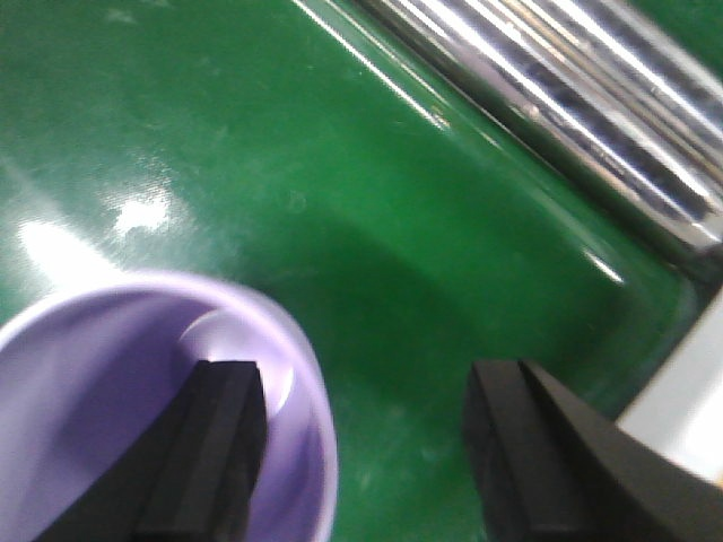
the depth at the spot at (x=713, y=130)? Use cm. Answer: The spot at (x=713, y=130) has a depth from the camera of 22.8cm.
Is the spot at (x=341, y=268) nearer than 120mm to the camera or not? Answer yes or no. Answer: No.
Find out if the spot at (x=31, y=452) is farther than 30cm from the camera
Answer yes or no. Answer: No.
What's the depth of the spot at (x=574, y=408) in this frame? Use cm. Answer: The spot at (x=574, y=408) has a depth from the camera of 9.0cm.
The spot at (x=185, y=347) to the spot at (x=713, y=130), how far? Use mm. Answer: The distance separating the spot at (x=185, y=347) and the spot at (x=713, y=130) is roughly 223mm.
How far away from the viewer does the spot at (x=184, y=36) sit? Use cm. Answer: The spot at (x=184, y=36) sits 21.6cm from the camera.
